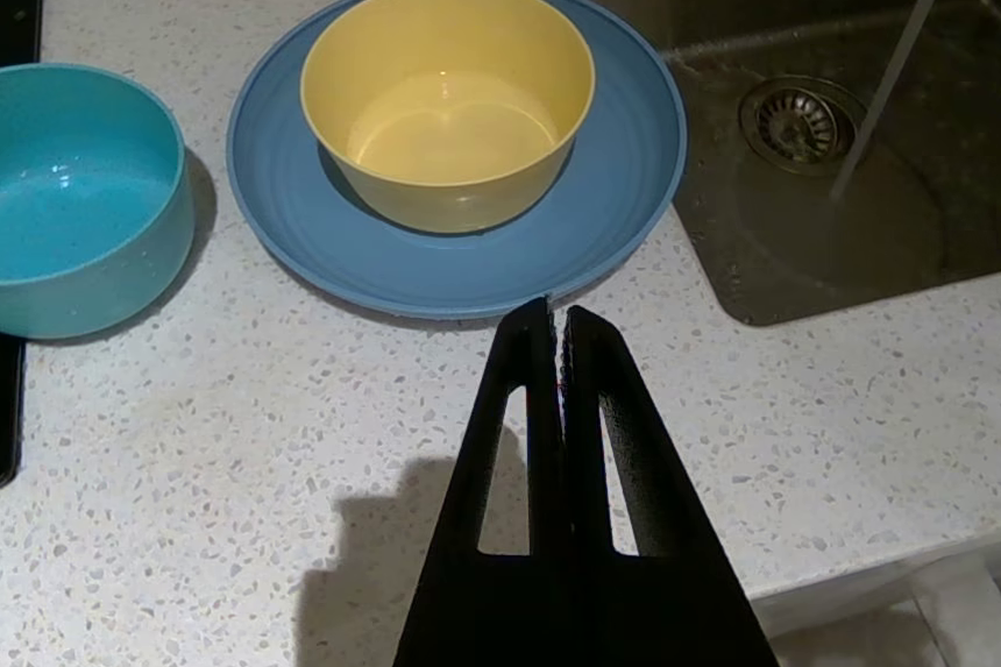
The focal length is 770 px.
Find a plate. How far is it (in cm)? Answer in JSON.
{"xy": [625, 187], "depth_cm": 34.5}
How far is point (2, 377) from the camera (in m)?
0.309
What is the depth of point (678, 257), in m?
0.348
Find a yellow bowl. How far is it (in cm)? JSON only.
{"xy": [446, 96], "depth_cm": 38.0}
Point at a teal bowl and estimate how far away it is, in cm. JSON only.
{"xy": [21, 187], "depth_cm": 34.5}
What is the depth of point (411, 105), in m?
0.382
